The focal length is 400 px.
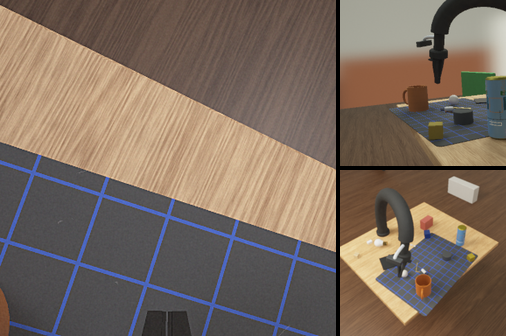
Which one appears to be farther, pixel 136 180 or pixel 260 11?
pixel 260 11

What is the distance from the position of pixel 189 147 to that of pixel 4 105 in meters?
0.11

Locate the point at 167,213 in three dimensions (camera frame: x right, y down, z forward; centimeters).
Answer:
(0.0, 2.7, 24.4)

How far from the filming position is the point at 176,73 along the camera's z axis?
951 mm

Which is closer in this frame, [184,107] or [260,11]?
[184,107]

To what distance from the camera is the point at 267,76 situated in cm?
97.4

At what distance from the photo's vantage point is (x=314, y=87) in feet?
3.23

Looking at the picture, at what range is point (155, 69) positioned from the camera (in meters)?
0.95

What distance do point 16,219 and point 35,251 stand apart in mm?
22

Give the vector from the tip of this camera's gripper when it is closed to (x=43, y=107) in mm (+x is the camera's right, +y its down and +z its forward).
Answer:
(-75, -99, 95)

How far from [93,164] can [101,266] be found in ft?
0.20

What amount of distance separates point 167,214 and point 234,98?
0.76m

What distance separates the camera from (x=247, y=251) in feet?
0.81

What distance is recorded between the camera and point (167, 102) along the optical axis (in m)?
0.25

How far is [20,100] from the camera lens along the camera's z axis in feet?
0.80

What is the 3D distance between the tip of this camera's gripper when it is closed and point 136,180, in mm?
112

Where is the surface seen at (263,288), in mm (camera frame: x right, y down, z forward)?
(59, 74, 245)

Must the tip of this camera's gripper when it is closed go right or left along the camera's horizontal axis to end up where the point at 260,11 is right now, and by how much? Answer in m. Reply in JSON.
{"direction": "right", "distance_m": 0.229}

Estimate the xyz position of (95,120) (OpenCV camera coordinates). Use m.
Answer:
(-0.045, -0.029, 0.248)

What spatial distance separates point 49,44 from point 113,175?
9.0 centimetres

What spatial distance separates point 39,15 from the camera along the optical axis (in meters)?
0.93

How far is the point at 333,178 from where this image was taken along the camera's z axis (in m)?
0.26

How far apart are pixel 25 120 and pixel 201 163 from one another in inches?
4.32
